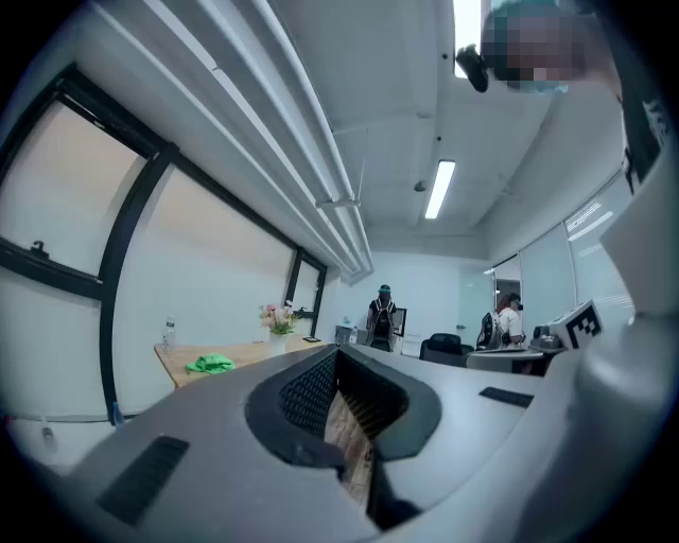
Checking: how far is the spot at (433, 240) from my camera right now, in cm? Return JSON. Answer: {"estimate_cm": 351}
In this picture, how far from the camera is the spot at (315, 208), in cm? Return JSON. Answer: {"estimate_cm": 159}
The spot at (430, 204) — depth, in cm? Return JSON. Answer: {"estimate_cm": 232}
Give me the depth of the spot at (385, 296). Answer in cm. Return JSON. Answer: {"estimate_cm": 238}
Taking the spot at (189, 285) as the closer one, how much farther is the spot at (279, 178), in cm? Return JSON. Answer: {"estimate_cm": 31}
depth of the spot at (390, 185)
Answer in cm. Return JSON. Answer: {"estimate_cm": 274}
